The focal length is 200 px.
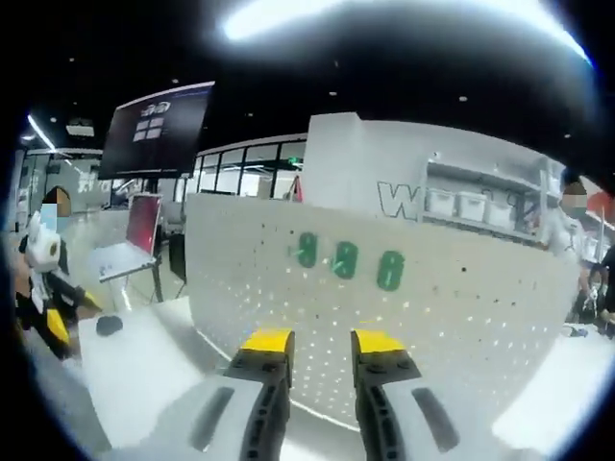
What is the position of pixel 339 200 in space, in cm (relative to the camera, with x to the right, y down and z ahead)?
(26.7, -49.3, 276.0)

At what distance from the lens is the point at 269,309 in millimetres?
291

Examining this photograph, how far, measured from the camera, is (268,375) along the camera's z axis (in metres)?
0.061

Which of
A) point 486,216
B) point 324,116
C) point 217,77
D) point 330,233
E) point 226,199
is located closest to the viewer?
point 330,233

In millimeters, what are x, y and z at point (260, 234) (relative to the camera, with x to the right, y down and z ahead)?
(-86, -2, 287)

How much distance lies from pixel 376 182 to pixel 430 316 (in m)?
2.640

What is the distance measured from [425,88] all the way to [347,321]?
8.340 feet

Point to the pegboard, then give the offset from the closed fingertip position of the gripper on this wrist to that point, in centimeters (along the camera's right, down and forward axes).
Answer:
(461,307), offset (14.1, 2.2, 4.3)

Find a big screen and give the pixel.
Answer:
[154,130]

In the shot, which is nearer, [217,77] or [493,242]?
[493,242]

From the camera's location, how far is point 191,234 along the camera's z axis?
0.393 metres

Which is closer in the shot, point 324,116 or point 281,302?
point 281,302

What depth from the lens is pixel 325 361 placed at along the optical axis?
0.253 metres

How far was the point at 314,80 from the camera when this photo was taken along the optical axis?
1.984 m

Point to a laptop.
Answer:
(130, 240)

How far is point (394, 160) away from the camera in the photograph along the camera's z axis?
97.98 inches

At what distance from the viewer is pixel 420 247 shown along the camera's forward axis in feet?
0.626

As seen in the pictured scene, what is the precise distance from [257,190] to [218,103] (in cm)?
215.4

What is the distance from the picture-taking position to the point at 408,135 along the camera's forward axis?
93.28 inches

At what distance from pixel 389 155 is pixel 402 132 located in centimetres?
40.8
